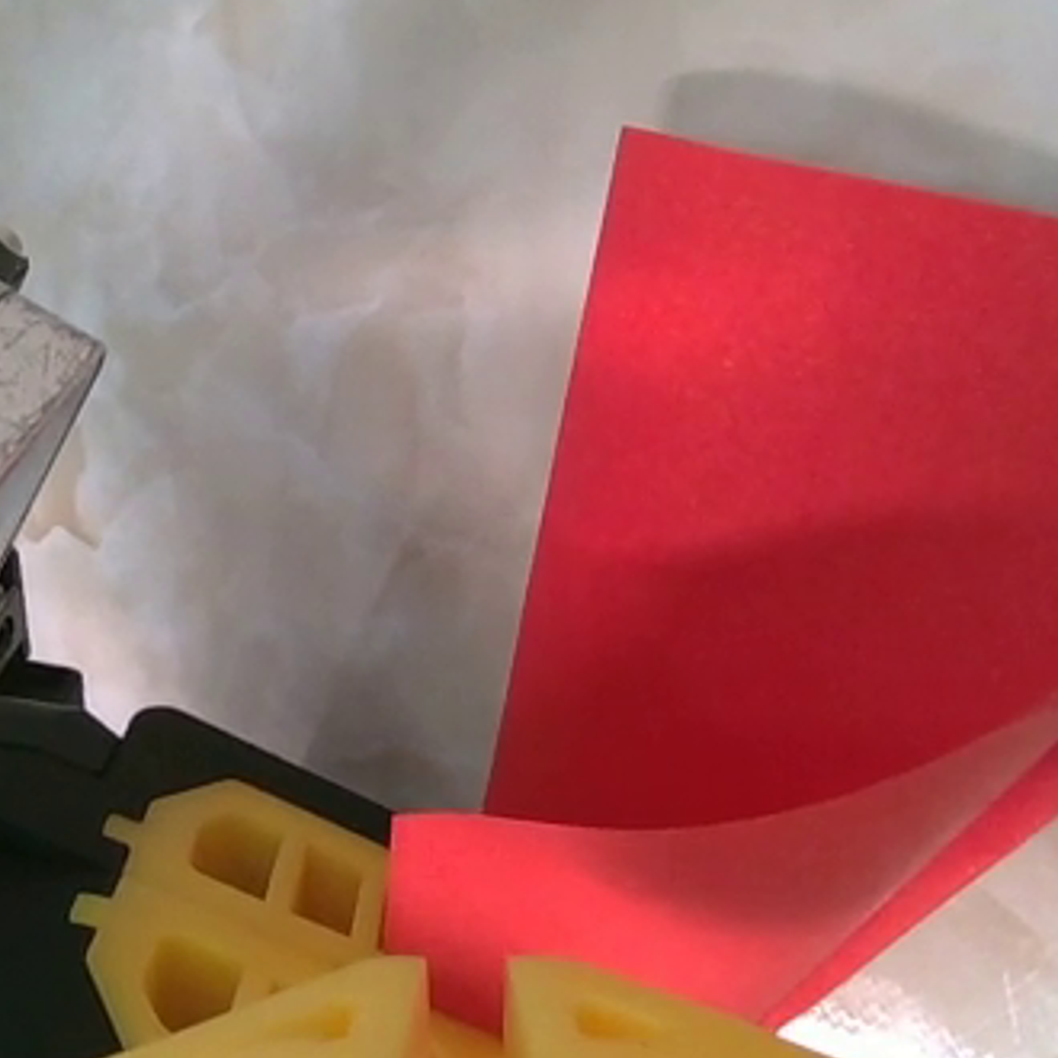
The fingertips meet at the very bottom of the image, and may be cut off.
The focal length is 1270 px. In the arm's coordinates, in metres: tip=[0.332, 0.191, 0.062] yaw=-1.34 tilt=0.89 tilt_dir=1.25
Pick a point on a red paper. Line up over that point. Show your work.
Red paper: at (934, 492)
Going straight down, the gripper lands at: (761, 900)
Error right in the image ≈ 0.012 m
Error up in the image ≈ 0.038 m
Image right, in the arm's axes = (cos(yaw), sin(yaw)) = (cos(-1.34), sin(-1.34)) = (0.229, -0.973)
Image up, in the arm's axes = (-sin(yaw), cos(yaw)) = (0.973, 0.229)
Move = error right × image right + error up × image up = 0.012 × (0.229, -0.973) + 0.038 × (0.973, 0.229) = (0.040, -0.003) m
Target = tip + move = (0.332, 0.191) + (0.040, -0.003) = (0.372, 0.188) m
Length of the move = √(0.040² + (-0.003)²) = 0.040 m
Lined up before moving (within 0.02 m)? 0.040 ≥ 0.02, so no
